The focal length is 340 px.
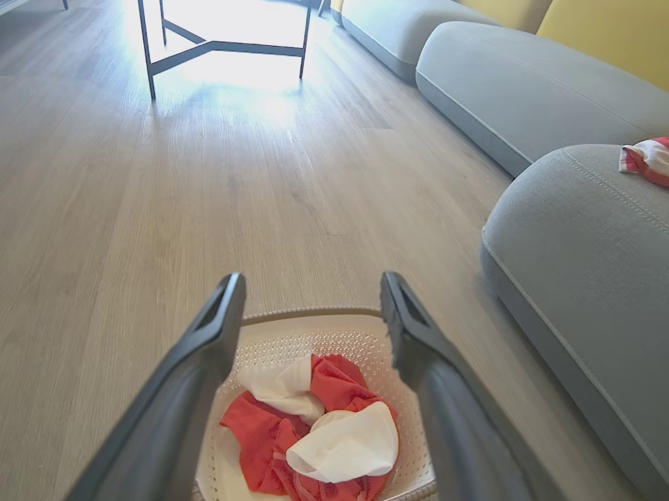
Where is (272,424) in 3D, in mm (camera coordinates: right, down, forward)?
(-82, 228, 448)

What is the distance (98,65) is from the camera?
4.142ft

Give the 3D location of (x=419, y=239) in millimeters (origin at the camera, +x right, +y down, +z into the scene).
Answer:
(212, -28, 870)

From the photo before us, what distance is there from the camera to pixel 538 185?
590 millimetres

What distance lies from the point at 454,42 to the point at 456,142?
0.418 m

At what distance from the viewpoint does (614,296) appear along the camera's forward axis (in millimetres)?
479

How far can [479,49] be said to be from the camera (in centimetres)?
124.3

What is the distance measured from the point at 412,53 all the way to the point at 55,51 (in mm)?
1584

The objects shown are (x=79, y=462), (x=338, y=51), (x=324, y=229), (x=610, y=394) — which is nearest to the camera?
(x=79, y=462)

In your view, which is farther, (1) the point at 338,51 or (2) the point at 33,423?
(1) the point at 338,51

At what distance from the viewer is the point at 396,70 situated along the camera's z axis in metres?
1.777

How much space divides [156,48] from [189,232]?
1.282m

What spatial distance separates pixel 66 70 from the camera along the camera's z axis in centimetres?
118.5

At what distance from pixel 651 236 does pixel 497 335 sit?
324 millimetres

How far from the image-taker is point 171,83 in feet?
4.127

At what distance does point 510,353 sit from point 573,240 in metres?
0.254

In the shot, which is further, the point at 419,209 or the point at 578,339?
the point at 419,209

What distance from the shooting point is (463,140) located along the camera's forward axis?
1.371 m

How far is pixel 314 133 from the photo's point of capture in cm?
118.5

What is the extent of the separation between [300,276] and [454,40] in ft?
4.091

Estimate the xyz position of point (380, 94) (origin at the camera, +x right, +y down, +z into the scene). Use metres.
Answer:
(0.216, -0.732, 1.585)

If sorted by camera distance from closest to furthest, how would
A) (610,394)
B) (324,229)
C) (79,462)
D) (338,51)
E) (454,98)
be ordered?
(79,462)
(610,394)
(324,229)
(454,98)
(338,51)

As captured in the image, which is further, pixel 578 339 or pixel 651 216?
pixel 578 339
